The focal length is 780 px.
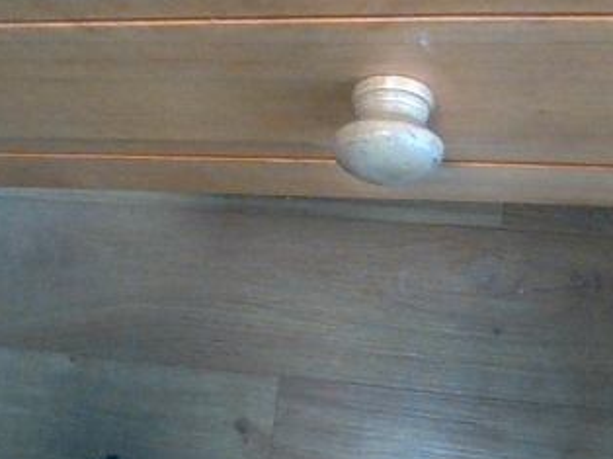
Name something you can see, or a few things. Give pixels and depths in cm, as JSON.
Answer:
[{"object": "round knob", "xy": [387, 131], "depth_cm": 16.5}]

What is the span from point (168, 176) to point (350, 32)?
0.110 meters

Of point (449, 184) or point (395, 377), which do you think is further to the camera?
point (395, 377)

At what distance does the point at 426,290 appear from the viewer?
0.501 m

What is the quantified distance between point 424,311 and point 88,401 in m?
0.237

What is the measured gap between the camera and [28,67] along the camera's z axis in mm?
190

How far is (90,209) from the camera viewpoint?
0.582 m

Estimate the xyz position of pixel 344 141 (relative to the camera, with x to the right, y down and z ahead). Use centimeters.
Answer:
(0.8, -1.9, 17.0)

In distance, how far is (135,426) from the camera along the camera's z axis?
0.521 m

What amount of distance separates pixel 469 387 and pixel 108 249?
0.273 metres

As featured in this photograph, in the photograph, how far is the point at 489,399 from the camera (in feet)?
1.538

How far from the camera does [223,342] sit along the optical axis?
0.525 meters

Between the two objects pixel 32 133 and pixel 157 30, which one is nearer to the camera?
pixel 157 30

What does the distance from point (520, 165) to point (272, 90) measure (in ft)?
0.228

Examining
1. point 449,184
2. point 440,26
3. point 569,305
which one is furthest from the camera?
point 569,305

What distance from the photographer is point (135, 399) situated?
52.7 centimetres

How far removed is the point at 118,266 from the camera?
562mm

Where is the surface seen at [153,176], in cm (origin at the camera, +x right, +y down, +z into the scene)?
(-4.8, -1.6, 25.4)
